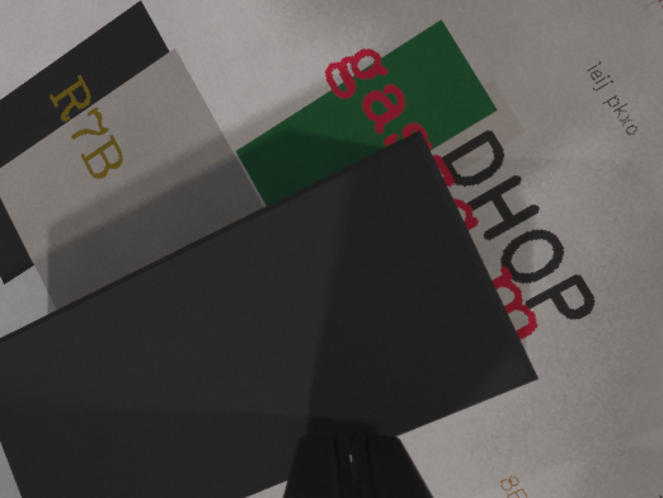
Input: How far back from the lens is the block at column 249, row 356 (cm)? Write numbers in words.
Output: fourteen centimetres
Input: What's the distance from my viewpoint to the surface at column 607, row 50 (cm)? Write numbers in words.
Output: sixteen centimetres
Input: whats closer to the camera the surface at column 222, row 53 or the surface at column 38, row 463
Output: the surface at column 38, row 463
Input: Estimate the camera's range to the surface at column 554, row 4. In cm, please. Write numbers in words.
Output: sixteen centimetres
